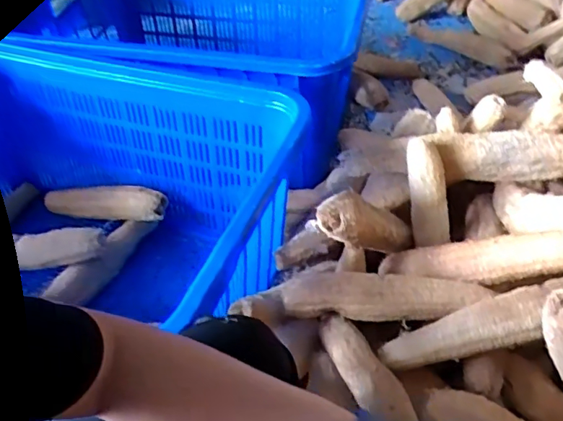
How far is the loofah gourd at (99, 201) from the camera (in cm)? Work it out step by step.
Opposite edges: (44, 198), (167, 204)
Physical span ≈ 27.7 cm
Span in the image = √((167 - 44)² + (204 - 198)²) = 123 px
Focal length ≈ 530 px
Depth = focal length · physical span / span in the image = 530 · 27.7 / 123 = 119.4 cm
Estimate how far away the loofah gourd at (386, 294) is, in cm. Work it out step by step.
Opposite edges: (282, 286), (488, 297)
Physical span ≈ 31.8 cm
Span in the image = √((488 - 282)² + (297 - 286)²) = 206 px
Depth = focal length · physical span / span in the image = 530 · 31.8 / 206 = 81.8 cm
